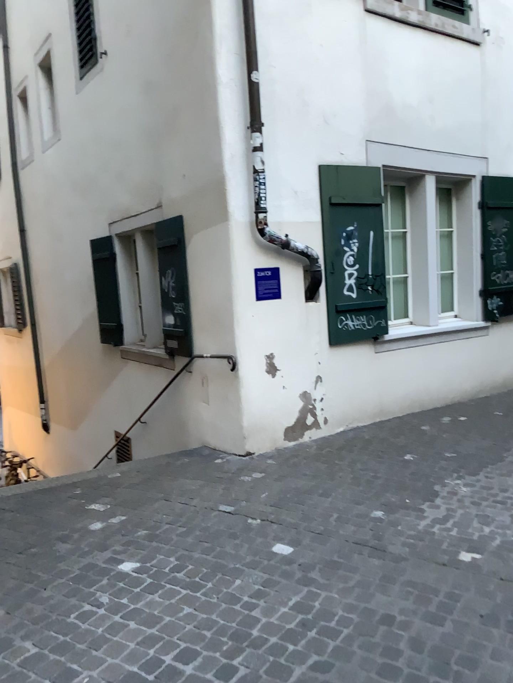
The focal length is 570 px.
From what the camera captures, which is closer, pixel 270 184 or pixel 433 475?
pixel 433 475

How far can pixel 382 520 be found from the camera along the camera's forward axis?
134 inches

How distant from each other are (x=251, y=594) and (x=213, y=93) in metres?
3.78

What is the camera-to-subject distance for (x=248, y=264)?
15.8ft

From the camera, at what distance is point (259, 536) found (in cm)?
326

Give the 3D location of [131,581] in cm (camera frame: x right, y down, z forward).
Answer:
(-61, 122, 281)

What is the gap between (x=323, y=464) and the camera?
450 cm

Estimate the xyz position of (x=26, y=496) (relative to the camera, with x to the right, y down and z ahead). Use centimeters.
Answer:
(-170, 121, 424)

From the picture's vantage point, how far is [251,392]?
4836 millimetres

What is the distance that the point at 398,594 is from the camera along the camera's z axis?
8.52 ft

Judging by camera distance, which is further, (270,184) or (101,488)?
(270,184)

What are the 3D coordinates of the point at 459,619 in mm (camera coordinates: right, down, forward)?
(864, 1208, 2408)

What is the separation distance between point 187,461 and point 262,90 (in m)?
3.15

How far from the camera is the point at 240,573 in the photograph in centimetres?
284

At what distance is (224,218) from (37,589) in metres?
3.10

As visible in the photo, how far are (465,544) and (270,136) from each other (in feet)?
11.2

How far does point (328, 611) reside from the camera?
8.17ft

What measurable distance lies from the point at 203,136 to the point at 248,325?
1696 millimetres

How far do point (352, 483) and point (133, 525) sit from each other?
155 cm

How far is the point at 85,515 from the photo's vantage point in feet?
12.3
